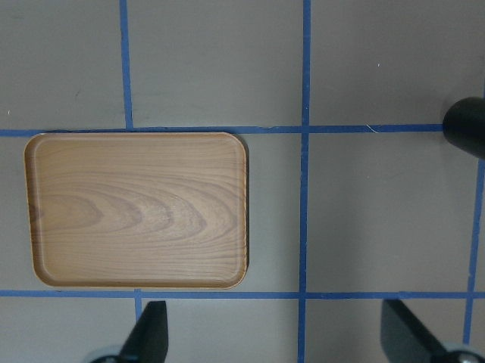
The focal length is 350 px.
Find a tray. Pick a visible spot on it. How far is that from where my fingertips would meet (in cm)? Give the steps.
Where the fingertips would meet: pixel (271, 308), depth: about 16.0 cm
Tray: pixel (132, 209), depth: about 50.3 cm
Forward = object depth - fingertip depth = 50.3 - 16.0 = 34.3 cm
Right of the fingertips: about -17.3 cm
Down from the fingertips: about -1.9 cm
Total distance = sqrt(forward^2 + right^2 + down^2) = sqrt(34.3^2 + (-17.3)^2 + (-1.9)^2) = 38.5 cm
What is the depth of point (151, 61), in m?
0.477
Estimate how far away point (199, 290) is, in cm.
51.7
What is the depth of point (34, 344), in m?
0.536
